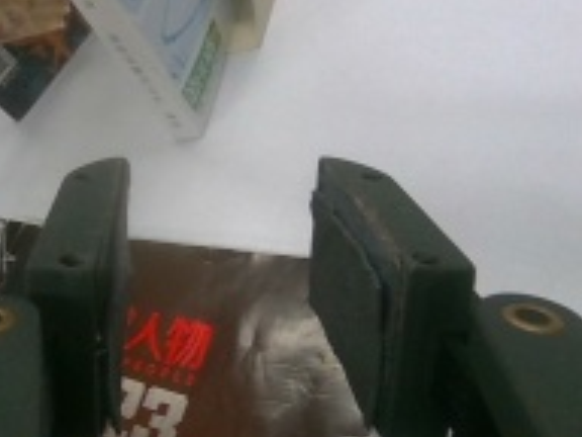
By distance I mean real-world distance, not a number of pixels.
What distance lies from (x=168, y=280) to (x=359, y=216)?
0.602ft

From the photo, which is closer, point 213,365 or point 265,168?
point 213,365

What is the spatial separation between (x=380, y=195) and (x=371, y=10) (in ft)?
0.76

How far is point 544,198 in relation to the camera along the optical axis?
22.7cm

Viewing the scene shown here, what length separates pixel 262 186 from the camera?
27.6cm

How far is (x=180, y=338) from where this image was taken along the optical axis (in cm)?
24.6

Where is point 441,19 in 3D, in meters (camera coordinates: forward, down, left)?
(0.284, -0.083, -0.061)

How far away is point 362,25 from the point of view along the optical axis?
11.88 inches

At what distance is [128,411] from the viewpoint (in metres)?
0.24

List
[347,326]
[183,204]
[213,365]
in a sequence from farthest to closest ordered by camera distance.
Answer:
[183,204], [213,365], [347,326]

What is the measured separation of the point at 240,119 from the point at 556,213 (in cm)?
13.7

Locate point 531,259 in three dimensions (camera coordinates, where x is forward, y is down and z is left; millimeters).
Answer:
(219, 12, -71)

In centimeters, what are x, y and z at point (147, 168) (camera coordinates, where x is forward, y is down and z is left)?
(31.1, -2.4, 6.9)

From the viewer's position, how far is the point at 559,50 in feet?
0.83

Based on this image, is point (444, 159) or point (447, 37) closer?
point (444, 159)

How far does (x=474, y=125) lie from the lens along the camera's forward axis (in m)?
0.25

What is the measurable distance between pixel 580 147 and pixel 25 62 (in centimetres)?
29.5

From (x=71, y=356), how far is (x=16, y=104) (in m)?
0.34

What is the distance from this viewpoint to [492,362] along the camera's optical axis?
0.07 meters

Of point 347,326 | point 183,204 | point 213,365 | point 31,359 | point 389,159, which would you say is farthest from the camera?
point 183,204

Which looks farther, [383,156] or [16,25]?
[16,25]

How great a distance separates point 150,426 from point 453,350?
0.585ft

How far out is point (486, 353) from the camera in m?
0.07
